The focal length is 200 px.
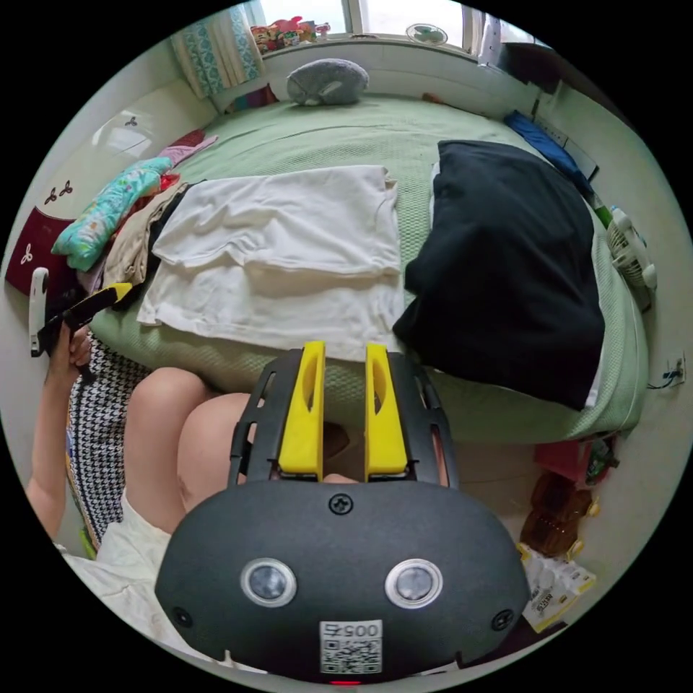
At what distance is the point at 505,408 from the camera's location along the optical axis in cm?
23.0

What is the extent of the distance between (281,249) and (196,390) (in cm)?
28.2

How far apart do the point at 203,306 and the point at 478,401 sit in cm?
45.0

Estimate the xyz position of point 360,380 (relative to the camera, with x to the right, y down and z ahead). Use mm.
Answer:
(15, 38, 253)

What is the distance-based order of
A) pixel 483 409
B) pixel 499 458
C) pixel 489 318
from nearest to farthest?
pixel 489 318, pixel 483 409, pixel 499 458

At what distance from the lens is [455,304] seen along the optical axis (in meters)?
0.172

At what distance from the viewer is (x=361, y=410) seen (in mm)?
263

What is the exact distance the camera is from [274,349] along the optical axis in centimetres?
27.4

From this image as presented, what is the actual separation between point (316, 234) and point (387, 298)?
162 millimetres

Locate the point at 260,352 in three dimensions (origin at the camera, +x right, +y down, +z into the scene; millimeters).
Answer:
(-128, 3, 278)

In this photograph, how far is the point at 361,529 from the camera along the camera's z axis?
0.039 m

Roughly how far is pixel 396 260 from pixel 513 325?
173 mm

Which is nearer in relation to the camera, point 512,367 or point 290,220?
point 512,367

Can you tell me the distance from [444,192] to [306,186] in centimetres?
27.3

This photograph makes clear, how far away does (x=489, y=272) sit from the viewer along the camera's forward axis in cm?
15.8

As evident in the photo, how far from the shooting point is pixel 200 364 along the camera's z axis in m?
0.305

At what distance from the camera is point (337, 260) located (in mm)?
272

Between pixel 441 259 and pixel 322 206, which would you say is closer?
pixel 441 259

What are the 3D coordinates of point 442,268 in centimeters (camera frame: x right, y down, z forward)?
(8.8, -7.7, 16.8)

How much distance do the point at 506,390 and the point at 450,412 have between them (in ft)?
0.277

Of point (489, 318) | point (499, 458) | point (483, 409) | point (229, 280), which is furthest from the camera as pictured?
point (499, 458)

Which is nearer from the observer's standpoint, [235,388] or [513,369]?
[513,369]

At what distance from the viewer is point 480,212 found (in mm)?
155
